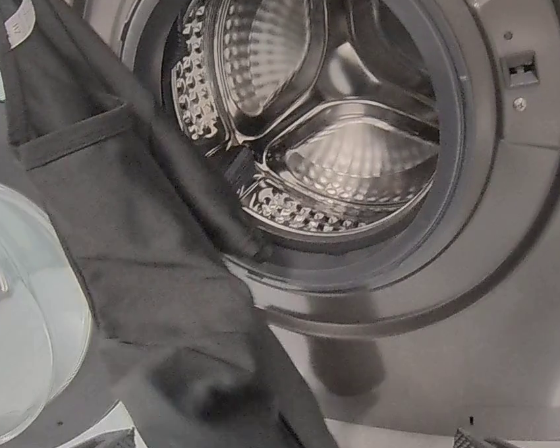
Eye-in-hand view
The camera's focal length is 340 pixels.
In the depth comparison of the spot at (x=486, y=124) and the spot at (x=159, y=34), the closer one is the spot at (x=486, y=124).
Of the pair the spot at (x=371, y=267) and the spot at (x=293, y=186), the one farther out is the spot at (x=293, y=186).
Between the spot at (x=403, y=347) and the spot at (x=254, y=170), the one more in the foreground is the spot at (x=403, y=347).
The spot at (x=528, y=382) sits 281 millimeters from the camera.
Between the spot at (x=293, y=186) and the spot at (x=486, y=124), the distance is 456 millimeters.
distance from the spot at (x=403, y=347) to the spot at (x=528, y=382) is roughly 142 millimeters
